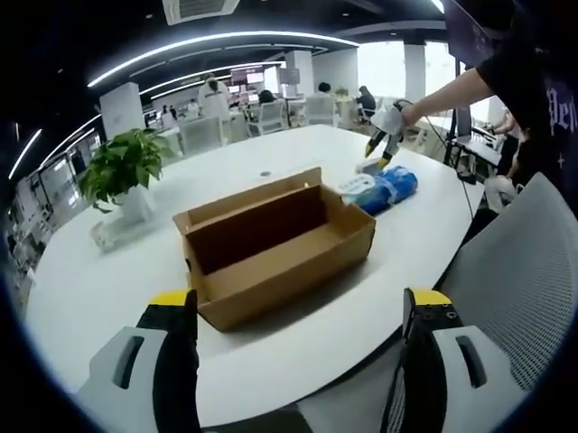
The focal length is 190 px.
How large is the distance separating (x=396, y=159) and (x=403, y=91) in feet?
16.09

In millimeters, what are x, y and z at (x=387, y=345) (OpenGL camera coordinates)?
(132, -198, -202)

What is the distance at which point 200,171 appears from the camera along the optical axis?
767 mm

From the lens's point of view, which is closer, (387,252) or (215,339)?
(215,339)

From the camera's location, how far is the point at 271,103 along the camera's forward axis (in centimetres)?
255.1

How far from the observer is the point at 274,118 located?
2.78 m

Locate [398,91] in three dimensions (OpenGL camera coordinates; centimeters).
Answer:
(274.5, 319.8, -391.6)

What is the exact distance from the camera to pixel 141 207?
474 millimetres

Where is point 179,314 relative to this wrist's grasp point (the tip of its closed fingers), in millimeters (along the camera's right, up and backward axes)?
(-56, -1, 53)

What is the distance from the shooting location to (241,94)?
121.76 inches

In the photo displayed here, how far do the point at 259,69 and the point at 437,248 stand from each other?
3.82 metres

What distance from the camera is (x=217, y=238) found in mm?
322

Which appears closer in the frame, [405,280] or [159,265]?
[405,280]

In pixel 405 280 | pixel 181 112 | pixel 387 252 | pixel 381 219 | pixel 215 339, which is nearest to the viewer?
pixel 215 339

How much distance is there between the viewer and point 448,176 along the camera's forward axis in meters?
0.58

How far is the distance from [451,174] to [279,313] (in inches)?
31.46

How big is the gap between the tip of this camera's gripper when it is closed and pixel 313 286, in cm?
17.6

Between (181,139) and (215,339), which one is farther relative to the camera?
(181,139)

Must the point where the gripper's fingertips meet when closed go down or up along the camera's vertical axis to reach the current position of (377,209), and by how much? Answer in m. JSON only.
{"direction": "up", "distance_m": 0.050}

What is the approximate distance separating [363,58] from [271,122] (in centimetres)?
420.5

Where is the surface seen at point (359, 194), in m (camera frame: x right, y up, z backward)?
(0.136, 0.033, -0.399)

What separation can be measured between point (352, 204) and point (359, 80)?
607.3cm

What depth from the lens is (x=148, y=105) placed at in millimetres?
4112

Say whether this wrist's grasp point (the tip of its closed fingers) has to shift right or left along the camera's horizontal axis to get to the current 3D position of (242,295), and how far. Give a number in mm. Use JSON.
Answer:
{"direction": "left", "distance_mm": 64}

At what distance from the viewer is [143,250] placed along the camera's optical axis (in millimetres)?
382

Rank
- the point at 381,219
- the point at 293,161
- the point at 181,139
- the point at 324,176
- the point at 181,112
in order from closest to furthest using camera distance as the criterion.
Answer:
the point at 381,219
the point at 324,176
the point at 293,161
the point at 181,139
the point at 181,112

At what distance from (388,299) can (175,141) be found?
2.87 metres
